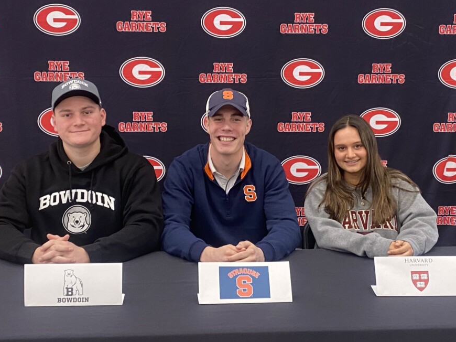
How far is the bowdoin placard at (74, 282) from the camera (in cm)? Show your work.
Opposite edges: (24, 286), (122, 284)
Physical size ≈ 23.5 cm
Size in pixels = √((122 − 24)² + (286 − 284)²) = 98 px
Focal length ≈ 470 px
Distance from the camera = focal length × physical size ÷ size in pixels = 470 × 23.5 ÷ 98 = 112.7 cm
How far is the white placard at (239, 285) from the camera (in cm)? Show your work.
Opposite edges: (198, 283), (291, 281)
Physical size ≈ 23.2 cm
Size in pixels = √((291 − 198)² + (283 − 281)²) = 93 px
Distance from the camera = focal length × physical size ÷ size in pixels = 470 × 23.2 ÷ 93 = 117.2 cm
